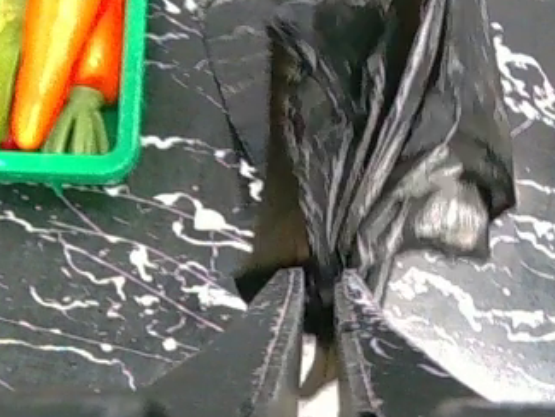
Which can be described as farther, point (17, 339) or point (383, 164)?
point (17, 339)

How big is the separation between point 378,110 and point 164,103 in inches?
12.33

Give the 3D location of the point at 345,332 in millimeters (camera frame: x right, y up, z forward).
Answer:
(11, -20, 106)

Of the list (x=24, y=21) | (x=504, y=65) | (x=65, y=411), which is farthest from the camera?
(x=504, y=65)

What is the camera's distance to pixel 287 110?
162 mm

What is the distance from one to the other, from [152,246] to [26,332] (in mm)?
87

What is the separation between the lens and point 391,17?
6.33 inches

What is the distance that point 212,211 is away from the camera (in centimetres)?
43.0

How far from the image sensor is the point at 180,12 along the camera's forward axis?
47.0 cm

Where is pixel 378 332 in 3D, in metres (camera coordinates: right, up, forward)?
(0.016, -0.020, 0.105)

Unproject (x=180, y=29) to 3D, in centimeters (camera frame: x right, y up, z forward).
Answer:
(-6.7, 12.4, 46.7)

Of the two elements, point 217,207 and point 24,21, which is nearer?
point 24,21

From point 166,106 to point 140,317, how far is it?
0.457 ft

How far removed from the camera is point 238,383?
0.082 metres

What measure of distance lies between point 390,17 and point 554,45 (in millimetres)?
390

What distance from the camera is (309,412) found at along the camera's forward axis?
398 millimetres

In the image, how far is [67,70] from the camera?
1.253 ft

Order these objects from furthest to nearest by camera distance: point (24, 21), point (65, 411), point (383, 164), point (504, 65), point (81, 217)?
1. point (504, 65)
2. point (81, 217)
3. point (24, 21)
4. point (383, 164)
5. point (65, 411)

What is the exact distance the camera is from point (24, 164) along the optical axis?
0.364m

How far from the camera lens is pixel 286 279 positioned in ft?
0.443

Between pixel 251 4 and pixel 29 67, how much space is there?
17.1 centimetres

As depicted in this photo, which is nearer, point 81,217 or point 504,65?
point 81,217
